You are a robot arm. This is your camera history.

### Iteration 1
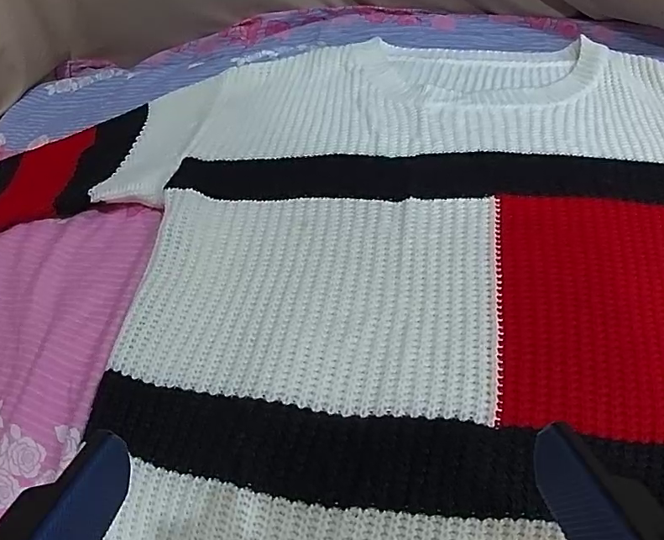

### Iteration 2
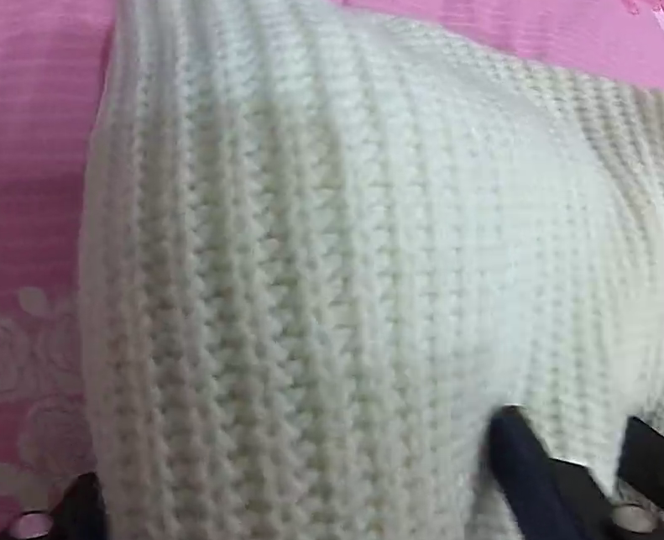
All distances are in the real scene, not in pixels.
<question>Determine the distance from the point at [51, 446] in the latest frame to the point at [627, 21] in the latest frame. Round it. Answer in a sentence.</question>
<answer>The vector from the point at [51, 446] in the latest frame to the point at [627, 21] in the latest frame has a length of 43 cm.</answer>
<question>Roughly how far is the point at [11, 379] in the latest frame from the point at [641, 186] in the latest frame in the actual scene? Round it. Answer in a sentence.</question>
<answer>Taking depth into account, the point at [11, 379] in the latest frame and the point at [641, 186] in the latest frame are 19 cm apart.</answer>
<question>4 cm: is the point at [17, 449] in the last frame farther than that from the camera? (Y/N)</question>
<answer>Y</answer>
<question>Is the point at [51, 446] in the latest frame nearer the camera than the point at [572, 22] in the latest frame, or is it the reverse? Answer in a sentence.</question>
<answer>Checking the point at [51, 446] in the latest frame against the point at [572, 22] in the latest frame, the one with less depth is the point at [51, 446] in the latest frame.</answer>
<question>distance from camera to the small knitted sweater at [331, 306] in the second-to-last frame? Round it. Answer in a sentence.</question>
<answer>From where the picture was taken, the small knitted sweater at [331, 306] in the second-to-last frame is about 29 cm away.</answer>
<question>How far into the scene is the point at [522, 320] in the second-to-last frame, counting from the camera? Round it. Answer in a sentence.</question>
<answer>The scene depth at the point at [522, 320] in the second-to-last frame is 27 cm.</answer>
